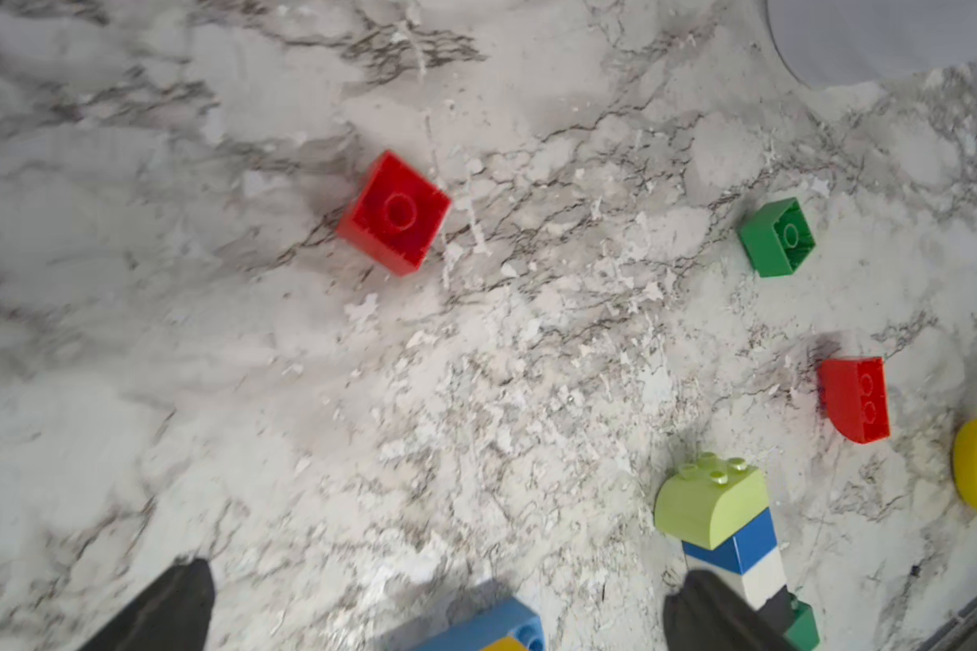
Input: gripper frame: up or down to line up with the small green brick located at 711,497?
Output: down
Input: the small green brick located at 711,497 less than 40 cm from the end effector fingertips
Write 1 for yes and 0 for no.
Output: 1
